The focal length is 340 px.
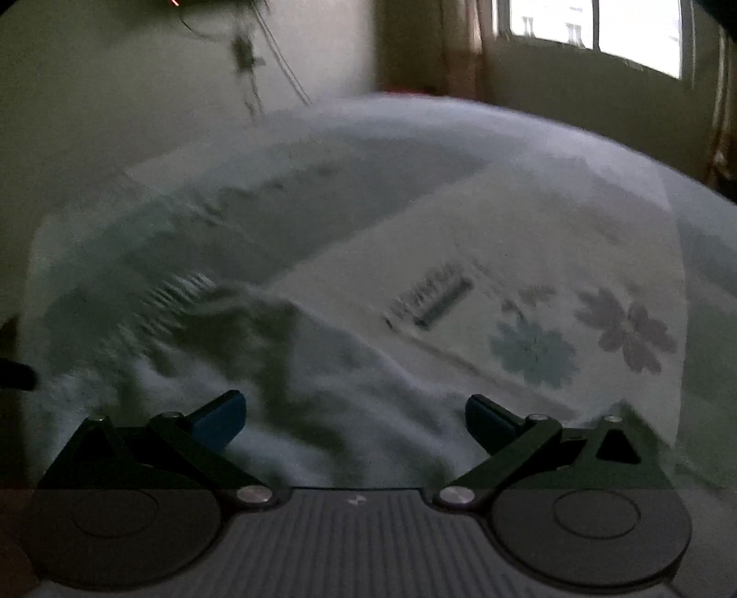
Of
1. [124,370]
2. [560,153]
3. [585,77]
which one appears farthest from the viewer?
[585,77]

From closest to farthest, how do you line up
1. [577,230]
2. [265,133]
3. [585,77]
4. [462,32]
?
1. [577,230]
2. [265,133]
3. [585,77]
4. [462,32]

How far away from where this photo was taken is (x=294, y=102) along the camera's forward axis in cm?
165.6

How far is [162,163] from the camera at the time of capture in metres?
0.70

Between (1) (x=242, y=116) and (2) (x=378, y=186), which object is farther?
(1) (x=242, y=116)

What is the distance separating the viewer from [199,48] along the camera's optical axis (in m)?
1.12

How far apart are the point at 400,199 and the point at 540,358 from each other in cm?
24.8

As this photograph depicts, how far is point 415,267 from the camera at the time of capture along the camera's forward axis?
0.29 metres

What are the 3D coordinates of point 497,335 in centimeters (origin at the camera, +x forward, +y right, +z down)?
(22.9, 9.5, 1.2)

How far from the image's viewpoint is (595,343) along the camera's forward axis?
0.701 ft

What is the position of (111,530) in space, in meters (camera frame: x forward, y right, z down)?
(0.036, -0.041, 0.035)

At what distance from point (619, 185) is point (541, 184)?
0.636 feet

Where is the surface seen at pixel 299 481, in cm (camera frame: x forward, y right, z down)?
(12.8, -2.6, 6.7)

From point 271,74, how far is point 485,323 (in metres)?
1.90

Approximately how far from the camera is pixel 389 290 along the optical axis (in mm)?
267

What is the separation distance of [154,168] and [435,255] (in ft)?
2.59

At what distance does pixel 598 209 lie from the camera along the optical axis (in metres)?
0.36

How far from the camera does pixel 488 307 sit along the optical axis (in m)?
0.25

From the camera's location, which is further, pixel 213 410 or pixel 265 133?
pixel 265 133

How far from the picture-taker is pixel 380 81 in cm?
197.7

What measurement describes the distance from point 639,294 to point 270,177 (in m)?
0.50

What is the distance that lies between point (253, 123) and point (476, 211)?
857 millimetres

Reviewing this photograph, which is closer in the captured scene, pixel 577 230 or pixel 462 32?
pixel 577 230
